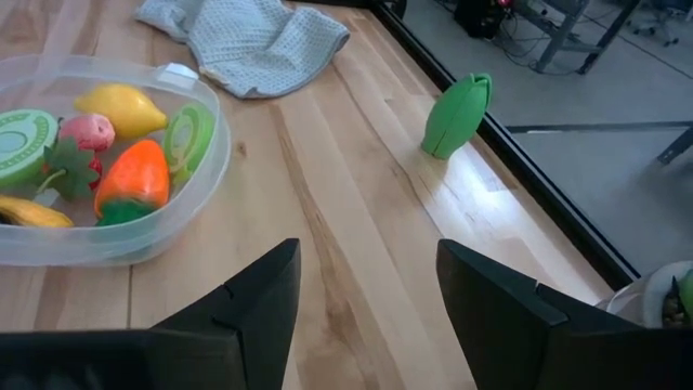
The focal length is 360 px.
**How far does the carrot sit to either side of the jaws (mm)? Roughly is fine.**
138 to the left

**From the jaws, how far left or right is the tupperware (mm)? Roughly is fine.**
241 to the left

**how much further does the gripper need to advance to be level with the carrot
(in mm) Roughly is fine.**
108

